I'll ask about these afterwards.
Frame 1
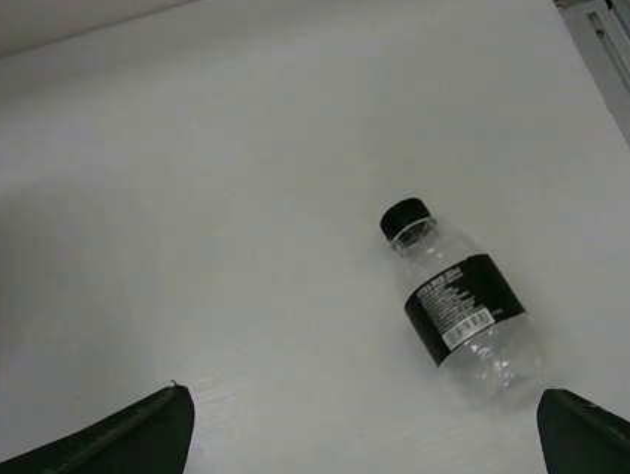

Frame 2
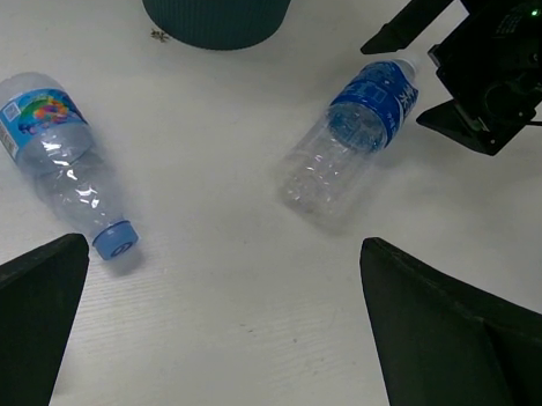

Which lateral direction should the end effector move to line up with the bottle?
Left.
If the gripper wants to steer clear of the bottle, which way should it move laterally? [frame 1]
Left.
